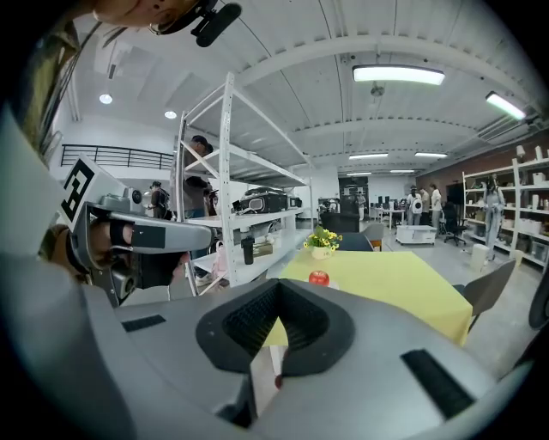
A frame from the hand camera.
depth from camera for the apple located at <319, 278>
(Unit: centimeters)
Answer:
The camera is 45 cm from the apple located at <319, 278>.
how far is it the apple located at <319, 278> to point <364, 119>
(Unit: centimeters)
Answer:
I get 341 cm.
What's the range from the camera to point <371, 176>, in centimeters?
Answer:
510 cm, roughly.
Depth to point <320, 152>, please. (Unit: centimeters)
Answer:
424 cm.
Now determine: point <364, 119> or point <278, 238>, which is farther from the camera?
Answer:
Point <364, 119> is the farther one.
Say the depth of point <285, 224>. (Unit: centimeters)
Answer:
Approximately 272 cm.
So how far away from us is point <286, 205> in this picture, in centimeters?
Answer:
Roughly 166 cm from the viewpoint.
